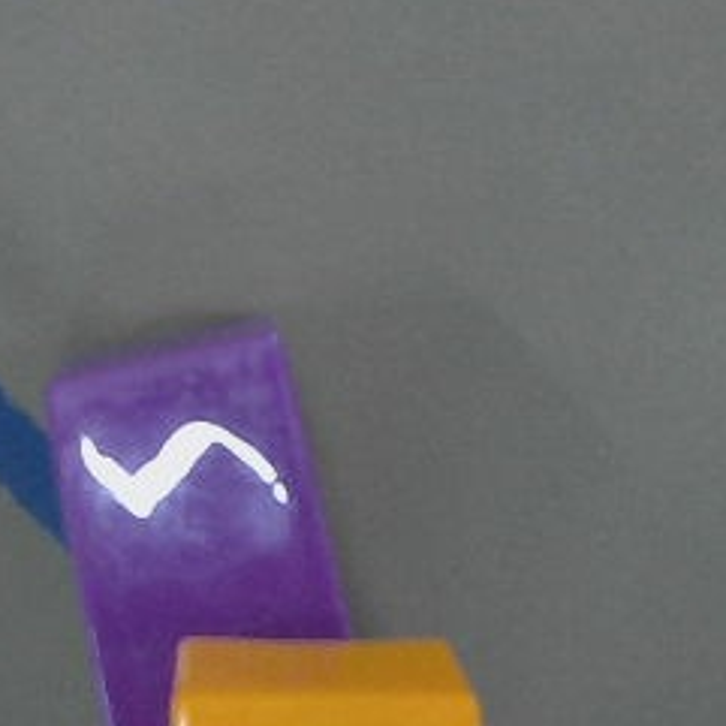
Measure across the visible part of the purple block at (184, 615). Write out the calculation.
Actual size ≈ 3.2 cm
Edge pixels: (90, 636), (338, 582)
Apparent size = sqrt((338 - 90)^2 + (636 - 582)^2) = 254 px
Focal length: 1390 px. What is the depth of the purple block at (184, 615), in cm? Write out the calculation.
Distance = focal length * actual size / apparent size = 1390 * 3.2 / 254 = 17.5 cm
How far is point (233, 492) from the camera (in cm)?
17.2
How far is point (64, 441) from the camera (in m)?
0.175
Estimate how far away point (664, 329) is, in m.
0.195
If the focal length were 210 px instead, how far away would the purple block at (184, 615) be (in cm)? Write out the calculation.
Distance = focal length * actual size / apparent size = 210 * 3.2 / 254 = 2.6 cm
